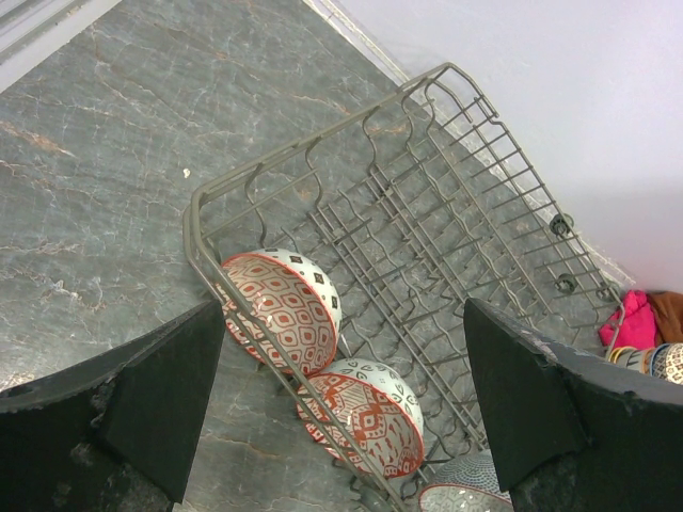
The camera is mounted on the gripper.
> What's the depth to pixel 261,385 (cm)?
Approx. 38.0 cm.
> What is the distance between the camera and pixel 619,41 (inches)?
Approx. 19.0 in.
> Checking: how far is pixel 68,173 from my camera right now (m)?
Approx. 0.347 m.
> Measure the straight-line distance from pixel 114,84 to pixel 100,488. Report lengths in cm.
Approx. 41.0 cm.
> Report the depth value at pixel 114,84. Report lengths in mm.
Approx. 390 mm.
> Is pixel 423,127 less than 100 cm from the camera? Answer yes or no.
Yes.
